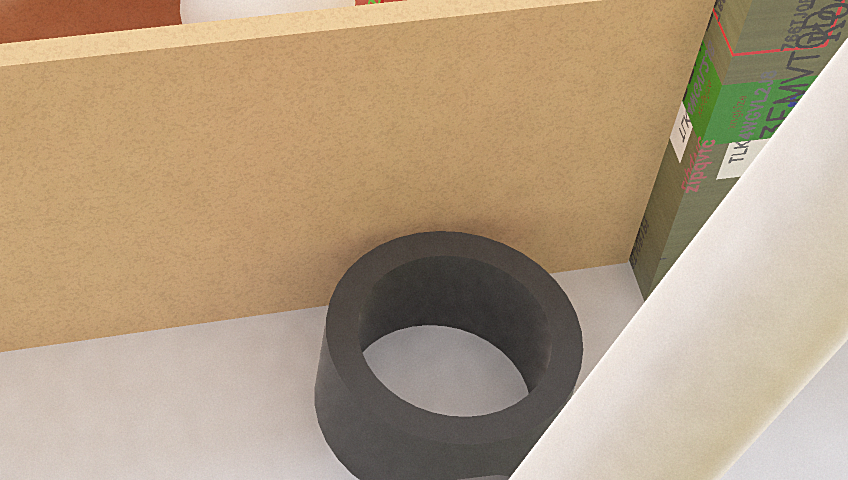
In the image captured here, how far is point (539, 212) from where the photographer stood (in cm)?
91.1

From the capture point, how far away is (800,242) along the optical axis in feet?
1.593

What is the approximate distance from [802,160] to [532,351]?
1.398 feet

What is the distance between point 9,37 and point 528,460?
0.464 metres

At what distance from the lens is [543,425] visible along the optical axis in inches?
33.40

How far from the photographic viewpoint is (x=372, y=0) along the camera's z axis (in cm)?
93.0

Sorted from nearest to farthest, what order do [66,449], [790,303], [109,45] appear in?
[790,303] → [109,45] → [66,449]

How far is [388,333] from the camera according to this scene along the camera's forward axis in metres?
0.919

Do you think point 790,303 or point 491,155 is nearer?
point 790,303

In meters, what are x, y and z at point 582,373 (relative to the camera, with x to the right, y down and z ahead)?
(0.065, 0.055, 0.920)

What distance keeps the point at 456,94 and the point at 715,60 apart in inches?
3.87

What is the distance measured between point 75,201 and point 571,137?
0.195 metres

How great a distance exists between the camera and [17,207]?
32.27 inches

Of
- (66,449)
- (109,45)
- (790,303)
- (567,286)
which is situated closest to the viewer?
(790,303)

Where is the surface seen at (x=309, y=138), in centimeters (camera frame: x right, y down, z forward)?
(-4.3, -3.8, 83.3)

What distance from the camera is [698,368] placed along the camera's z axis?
525mm

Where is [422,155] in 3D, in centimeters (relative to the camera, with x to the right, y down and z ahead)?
(-0.1, -3.3, 86.0)

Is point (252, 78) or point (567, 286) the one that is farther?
point (567, 286)

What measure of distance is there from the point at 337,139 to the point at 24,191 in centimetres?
11.7

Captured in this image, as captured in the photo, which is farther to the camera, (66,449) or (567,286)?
(567,286)

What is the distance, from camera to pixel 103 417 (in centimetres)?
87.7

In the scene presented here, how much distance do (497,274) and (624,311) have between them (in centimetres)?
7.8

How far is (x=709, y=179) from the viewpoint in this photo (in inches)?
34.80
